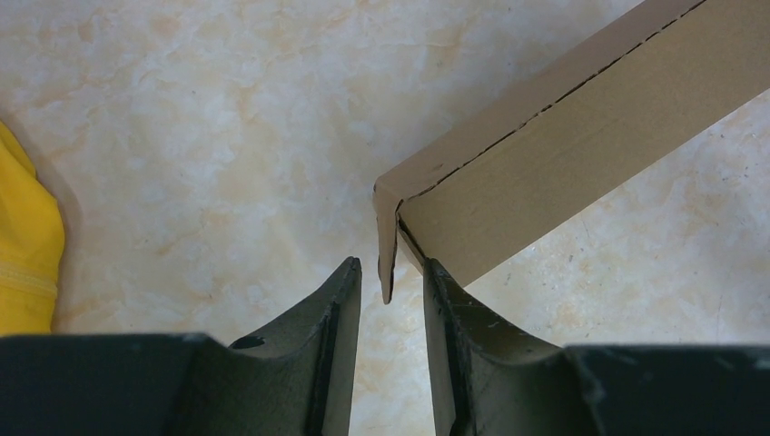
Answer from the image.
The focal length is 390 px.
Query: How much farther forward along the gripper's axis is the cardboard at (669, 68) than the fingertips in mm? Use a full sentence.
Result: Only counting the approach direction, the cardboard is forward of the fingertip plane by 86 mm.
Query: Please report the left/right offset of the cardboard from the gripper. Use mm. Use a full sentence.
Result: The left/right displacement of the cardboard relative to the tool tip is 128 mm right.
